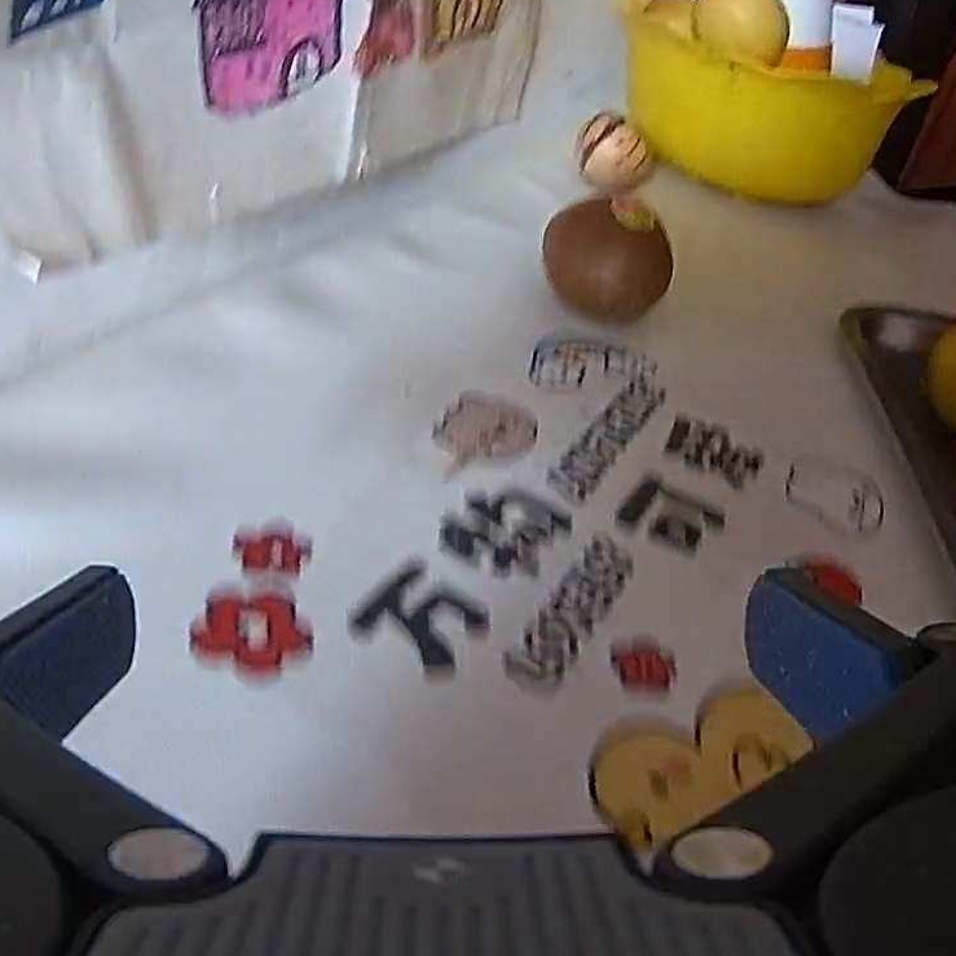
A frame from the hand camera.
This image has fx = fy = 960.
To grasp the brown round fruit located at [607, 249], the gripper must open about 5.6 cm.
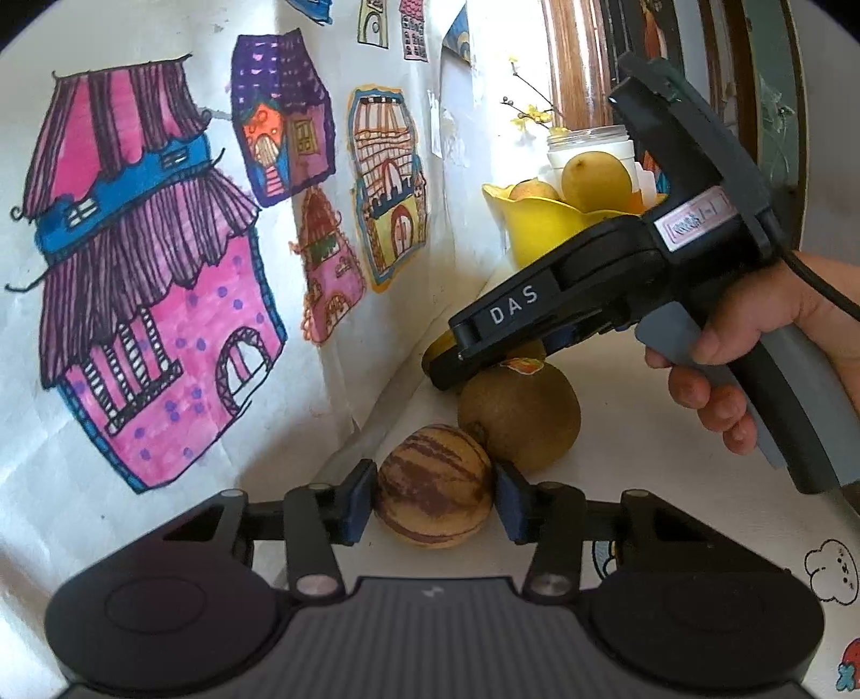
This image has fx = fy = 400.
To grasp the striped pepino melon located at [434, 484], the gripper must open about 4.3 cm.
